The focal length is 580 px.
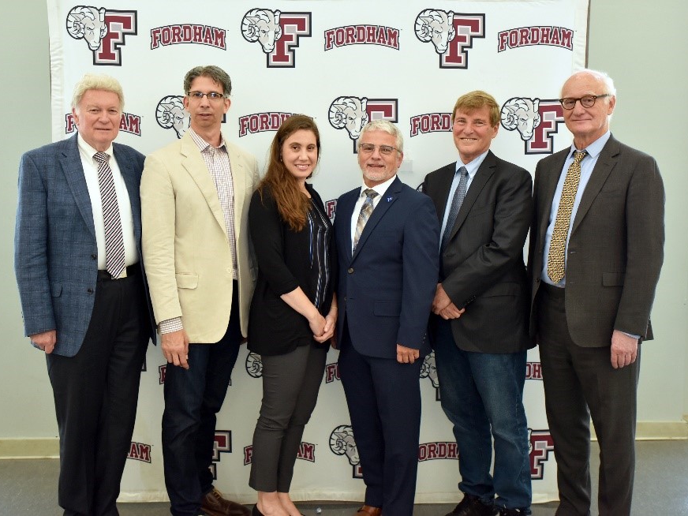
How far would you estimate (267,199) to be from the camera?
227 centimetres

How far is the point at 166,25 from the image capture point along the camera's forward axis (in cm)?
271

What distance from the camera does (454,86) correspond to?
2.79 m

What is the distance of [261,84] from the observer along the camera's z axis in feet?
9.05

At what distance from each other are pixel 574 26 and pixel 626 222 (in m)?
1.18

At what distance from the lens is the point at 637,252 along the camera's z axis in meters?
2.03

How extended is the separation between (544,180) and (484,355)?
75 cm

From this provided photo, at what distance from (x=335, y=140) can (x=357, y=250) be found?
30.2 inches

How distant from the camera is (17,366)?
3230 mm

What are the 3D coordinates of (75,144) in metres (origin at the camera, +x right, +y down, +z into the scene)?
(-1.01, -0.43, 2.18)

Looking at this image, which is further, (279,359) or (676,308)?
(676,308)

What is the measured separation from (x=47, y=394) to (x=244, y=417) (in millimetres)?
1242

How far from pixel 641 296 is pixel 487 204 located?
66cm

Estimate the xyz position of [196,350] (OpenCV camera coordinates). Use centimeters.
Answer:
(-60, 38, 236)

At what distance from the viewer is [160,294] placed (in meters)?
2.21

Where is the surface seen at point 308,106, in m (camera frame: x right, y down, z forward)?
(-0.17, -0.73, 2.78)

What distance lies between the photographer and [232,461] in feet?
9.48

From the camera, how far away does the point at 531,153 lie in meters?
2.82

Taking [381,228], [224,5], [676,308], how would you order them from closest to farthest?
[381,228], [224,5], [676,308]

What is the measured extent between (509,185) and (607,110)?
0.45 meters

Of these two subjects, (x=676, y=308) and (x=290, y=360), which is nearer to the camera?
(x=290, y=360)

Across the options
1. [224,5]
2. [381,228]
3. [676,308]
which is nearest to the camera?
[381,228]

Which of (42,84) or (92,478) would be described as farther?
(42,84)
